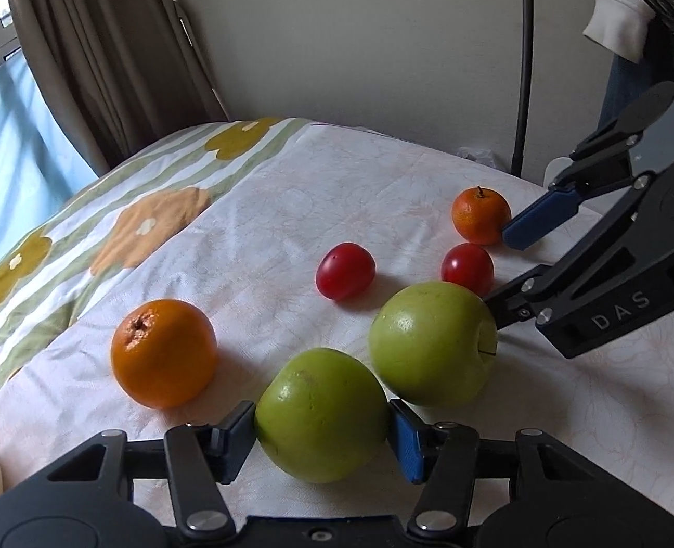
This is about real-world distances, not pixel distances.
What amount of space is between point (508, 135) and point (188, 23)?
1.127 m

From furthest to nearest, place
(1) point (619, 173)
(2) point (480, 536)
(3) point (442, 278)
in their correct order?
(3) point (442, 278) > (1) point (619, 173) > (2) point (480, 536)

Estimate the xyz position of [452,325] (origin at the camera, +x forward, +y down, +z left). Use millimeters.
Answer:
(141, 18, -44)

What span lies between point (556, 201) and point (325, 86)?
954 millimetres

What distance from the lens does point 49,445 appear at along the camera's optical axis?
17.9 centimetres

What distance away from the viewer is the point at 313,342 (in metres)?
0.205

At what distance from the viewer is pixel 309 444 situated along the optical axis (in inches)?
4.49

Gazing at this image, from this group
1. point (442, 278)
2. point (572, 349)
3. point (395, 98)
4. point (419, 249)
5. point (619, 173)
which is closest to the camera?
point (572, 349)

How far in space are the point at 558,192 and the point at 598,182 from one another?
0.077 ft

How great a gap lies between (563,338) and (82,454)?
0.479 ft

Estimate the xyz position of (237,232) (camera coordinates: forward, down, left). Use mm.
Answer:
(298, -34, 78)

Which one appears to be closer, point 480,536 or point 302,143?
point 480,536

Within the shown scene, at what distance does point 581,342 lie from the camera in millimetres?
107

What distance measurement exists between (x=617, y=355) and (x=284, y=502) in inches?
6.94

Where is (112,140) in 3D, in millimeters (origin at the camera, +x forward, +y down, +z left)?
(1209, -524, 820)

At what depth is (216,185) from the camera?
31.28 inches

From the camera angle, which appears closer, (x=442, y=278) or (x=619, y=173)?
(x=619, y=173)

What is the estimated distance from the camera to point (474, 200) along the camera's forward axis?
0.742ft

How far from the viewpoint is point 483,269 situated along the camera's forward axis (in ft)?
0.633

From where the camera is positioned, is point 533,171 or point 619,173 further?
point 533,171

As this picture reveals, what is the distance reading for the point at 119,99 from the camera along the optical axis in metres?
1.132

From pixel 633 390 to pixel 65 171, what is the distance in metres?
1.667

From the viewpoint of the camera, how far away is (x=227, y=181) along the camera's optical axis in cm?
79.1
